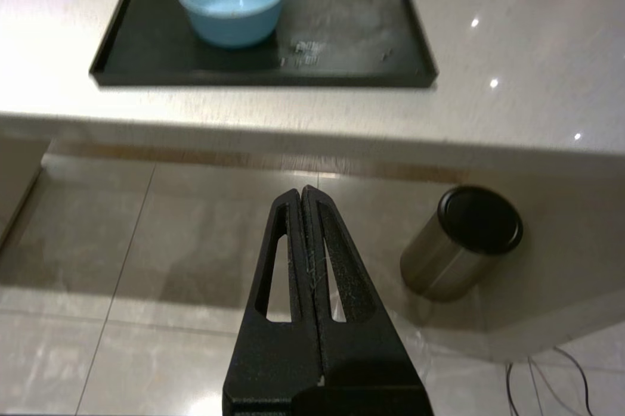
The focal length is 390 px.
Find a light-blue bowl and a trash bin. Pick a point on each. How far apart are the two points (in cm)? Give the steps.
Light-blue bowl: pixel (234, 22), depth ≈ 40.8 cm
Trash bin: pixel (472, 231), depth ≈ 93.2 cm
Offset in the image plane ≈ 58.1 cm
Depth offset = 93.2 - 40.8 = 52.4 cm
Straight-line distance = sqrt(offset in the image plane^2 + depth offset^2) = sqrt(58.1^2 + 52.4^2) = 78.2 cm
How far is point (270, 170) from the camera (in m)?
1.438
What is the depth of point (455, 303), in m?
1.158
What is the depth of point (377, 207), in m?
1.353
